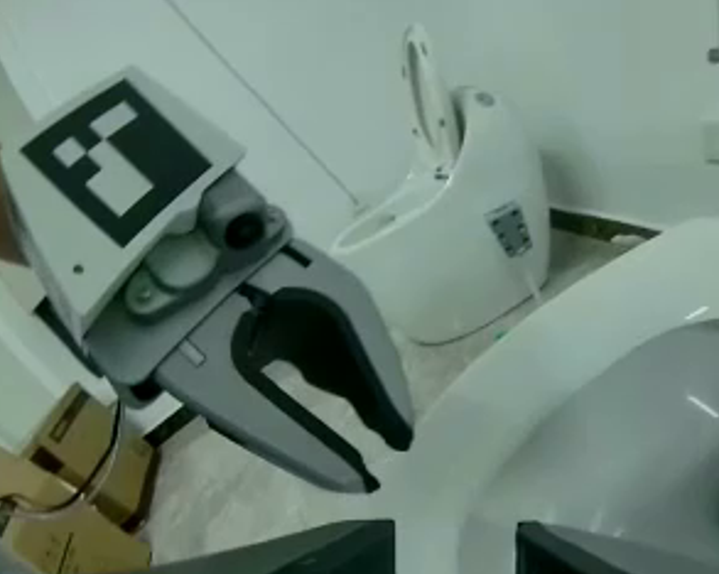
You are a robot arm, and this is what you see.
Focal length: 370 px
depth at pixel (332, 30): 5 feet
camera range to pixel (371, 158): 6 feet
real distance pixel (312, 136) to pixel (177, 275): 5 feet
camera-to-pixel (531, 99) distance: 3 feet
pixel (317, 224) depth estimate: 6 feet
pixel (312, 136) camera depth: 5 feet
